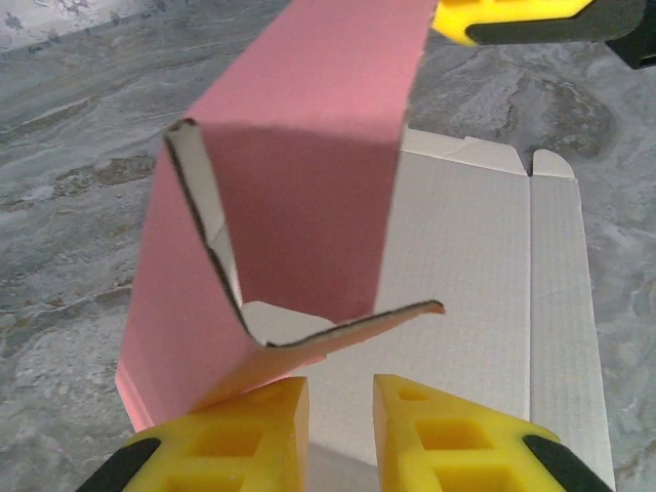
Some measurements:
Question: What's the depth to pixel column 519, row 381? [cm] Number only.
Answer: 16.7

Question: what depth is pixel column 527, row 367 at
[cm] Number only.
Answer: 17.1

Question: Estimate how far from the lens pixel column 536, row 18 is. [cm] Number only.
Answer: 10.1

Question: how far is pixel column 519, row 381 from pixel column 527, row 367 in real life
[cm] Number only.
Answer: 0.8

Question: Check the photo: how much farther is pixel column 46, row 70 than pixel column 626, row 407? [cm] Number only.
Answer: 17.3

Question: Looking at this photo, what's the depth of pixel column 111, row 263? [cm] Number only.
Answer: 20.4

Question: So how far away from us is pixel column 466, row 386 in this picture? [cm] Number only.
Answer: 16.5

